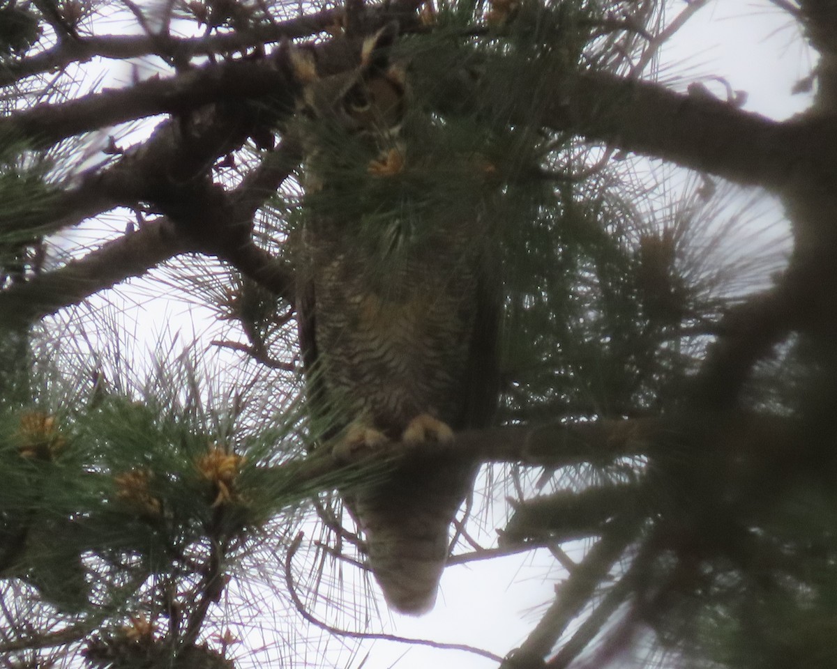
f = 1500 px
What's the actual width across the great horned owl?
Answer:
Something like 0.21 metres.
Next: overall length of the great horned owl.
Answer:
I'd guess 0.59 metres.
Where along the depth axis is the great horned owl, counting from the camera?
Answer:
Its depth is about 1.57 metres.
